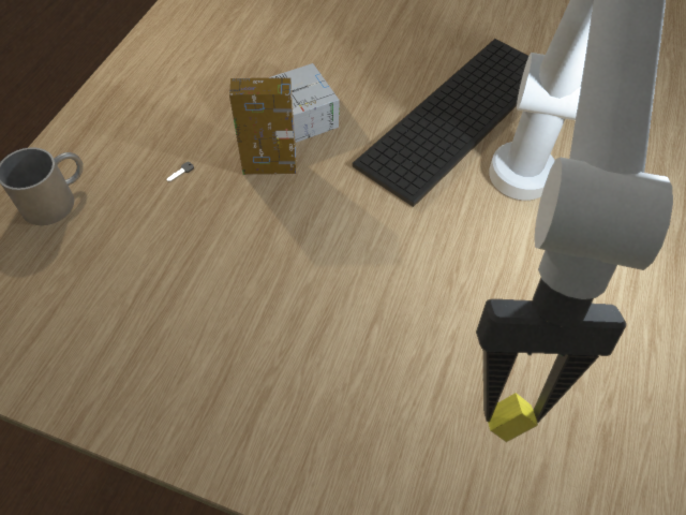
The keyboard @ [446, 124] closer than 2300mm to the lens? (yes/no)
Answer:
Yes.
The box @ [264, 124] closer than 500mm to the lens? (yes/no)
Answer:
No.
The mug @ [44, 195] closer than 2200mm to the lens? (yes/no)
Answer:
Yes.
The surface at [288, 220] closer than 1300mm to the lens? (yes/no)
Answer:
Yes.
The block @ [512, 417] closer than 500mm to the lens? (yes/no)
Answer:
No.
The surface at [566, 140] closer than 3000mm to the lens? (yes/no)
Answer:
Yes.
What is the depth value of the surface at [513, 431], in millimeters?
Answer:
Approx. 699mm.
What's the z-distance of the surface at [405, 118] from the camera, in millimeters?
Answer:
Approx. 1113mm.
